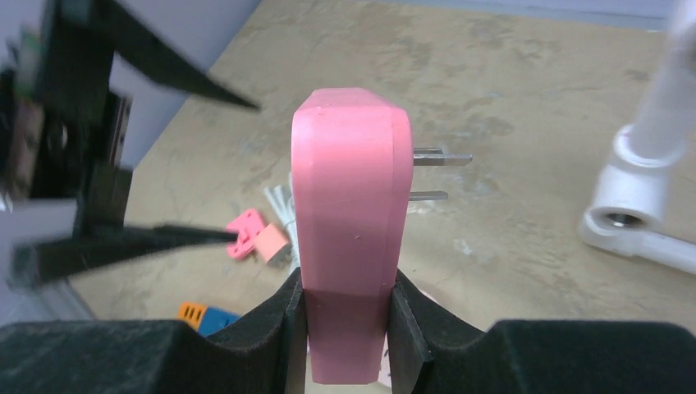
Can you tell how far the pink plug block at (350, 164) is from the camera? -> 8.3 cm
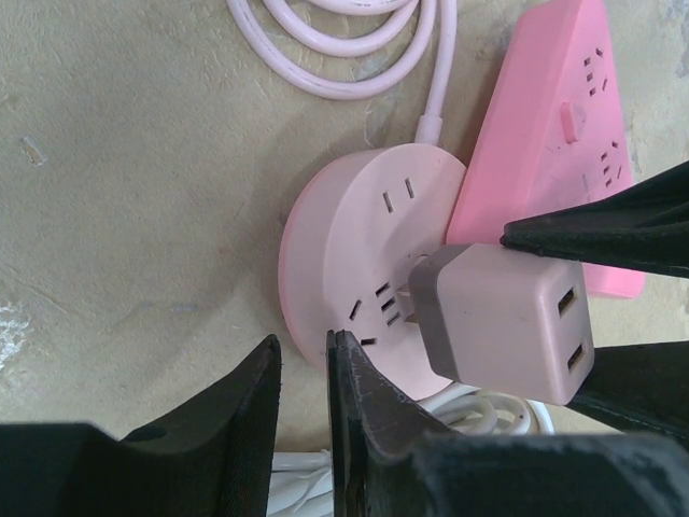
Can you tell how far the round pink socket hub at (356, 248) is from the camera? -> 15.9 cm
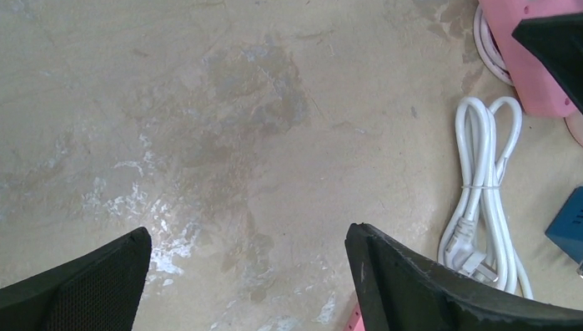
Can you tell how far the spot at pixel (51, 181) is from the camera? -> 26.8 cm
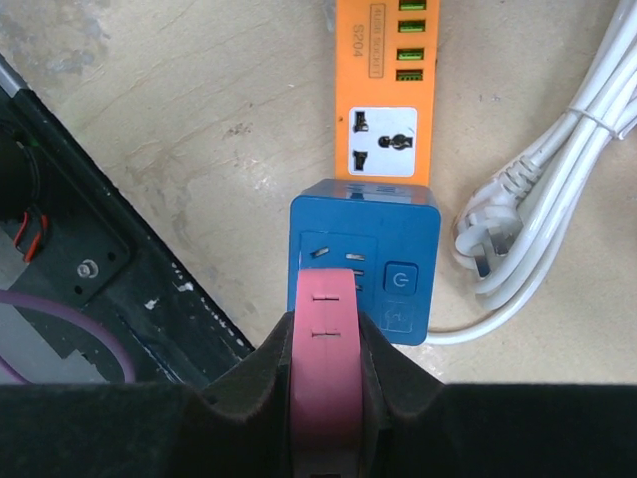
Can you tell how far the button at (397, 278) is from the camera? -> 17.0 cm
